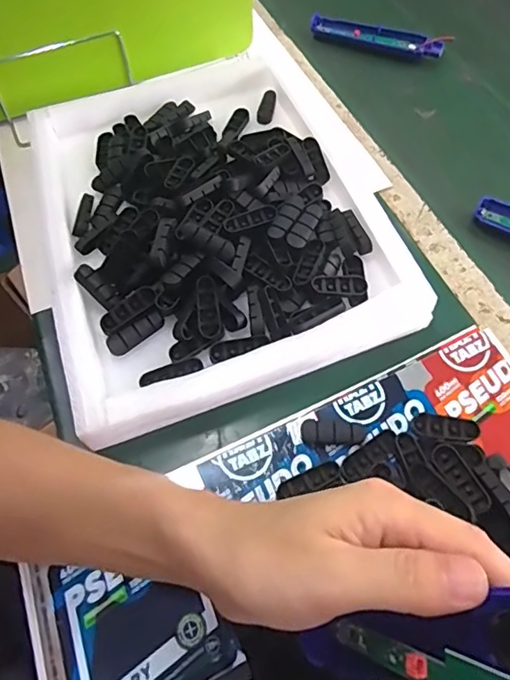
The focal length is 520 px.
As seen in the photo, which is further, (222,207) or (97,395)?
(222,207)

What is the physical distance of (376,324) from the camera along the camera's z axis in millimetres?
418

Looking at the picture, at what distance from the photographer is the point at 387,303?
0.412m

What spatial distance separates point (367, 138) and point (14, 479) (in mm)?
463

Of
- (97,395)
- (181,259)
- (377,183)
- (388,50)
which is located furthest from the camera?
(388,50)

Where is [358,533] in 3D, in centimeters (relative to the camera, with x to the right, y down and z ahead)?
(4.4, 7.8, 23.3)

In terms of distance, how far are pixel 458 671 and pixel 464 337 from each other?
0.873 feet

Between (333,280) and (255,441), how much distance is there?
13.8 cm

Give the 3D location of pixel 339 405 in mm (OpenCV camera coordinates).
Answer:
(65, 47, 409)

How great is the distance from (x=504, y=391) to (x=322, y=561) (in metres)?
0.249

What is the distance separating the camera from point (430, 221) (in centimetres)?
49.2

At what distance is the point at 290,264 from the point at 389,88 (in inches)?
13.43

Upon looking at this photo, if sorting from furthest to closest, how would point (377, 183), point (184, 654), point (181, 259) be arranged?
point (377, 183), point (181, 259), point (184, 654)

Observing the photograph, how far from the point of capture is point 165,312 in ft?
1.372

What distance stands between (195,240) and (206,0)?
0.309 m

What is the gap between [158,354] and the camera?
0.410 m

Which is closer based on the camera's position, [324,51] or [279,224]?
[279,224]

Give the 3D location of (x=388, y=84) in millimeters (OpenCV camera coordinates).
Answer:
(170, -324, 604)

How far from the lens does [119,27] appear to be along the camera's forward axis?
1.663 feet

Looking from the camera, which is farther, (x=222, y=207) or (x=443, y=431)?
(x=222, y=207)

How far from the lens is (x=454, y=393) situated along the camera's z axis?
1.335 ft

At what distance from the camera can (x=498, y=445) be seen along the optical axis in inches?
15.36

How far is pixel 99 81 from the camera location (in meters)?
0.578
